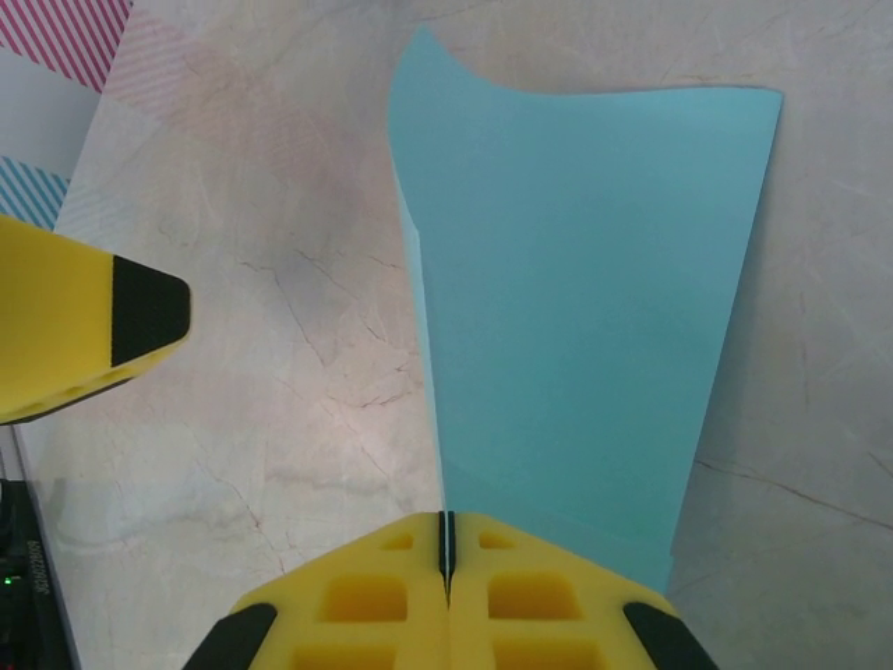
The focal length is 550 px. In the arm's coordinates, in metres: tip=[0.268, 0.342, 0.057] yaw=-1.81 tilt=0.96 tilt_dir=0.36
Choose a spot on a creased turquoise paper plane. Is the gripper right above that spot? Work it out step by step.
Creased turquoise paper plane: pixel (578, 226)
Spot straight below the gripper: (556, 532)
Offset right in the image: about 0.010 m
Offset up in the image: about 0.072 m
Image right, in the arm's axes = (cos(yaw), sin(yaw)) = (cos(-1.81), sin(-1.81)) = (-0.237, -0.972)
Image up, in the arm's axes = (-sin(yaw), cos(yaw)) = (0.972, -0.237)
Move = offset right * image right + offset up * image up = 0.010 * (-0.237, -0.972) + 0.072 * (0.972, -0.237) = (0.068, -0.027) m
Target = tip + move = (0.268, 0.342) + (0.068, -0.027) = (0.336, 0.315) m
Length of the move = sqrt(0.068^2 + (-0.027)^2) = 0.073 m
Lined up (within 0.02 m)? 0.073 >= 0.02, so no
